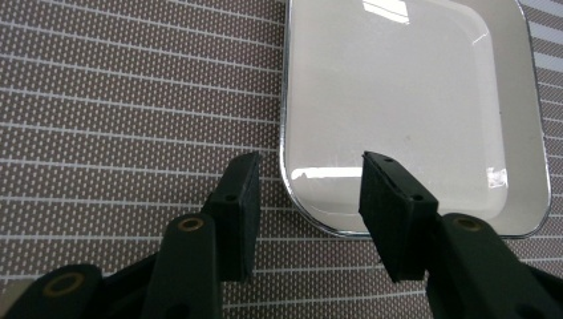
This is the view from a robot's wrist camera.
depth check: pixel (541,138) vs the striped woven placemat at (133,100), which is farther Answer: Pixel (541,138)
Could you estimate how far pixel (167,61) is from the camera, in mm? Answer: ~122 millimeters
What distance separates pixel (329,239) from the camera, in mm? Answer: ~130 millimeters
Answer this for the image: pixel (126,140) closer to the camera than the shallow white square dish at (412,113)? True or false? Answer: True
What's the depth to pixel (515,77), in mm? Answer: ~177 millimeters
Report the depth value at pixel (43,270). Use mm. Answer: ~97 millimeters
the depth at pixel (96,209), in mm? Answer: ~105 millimeters
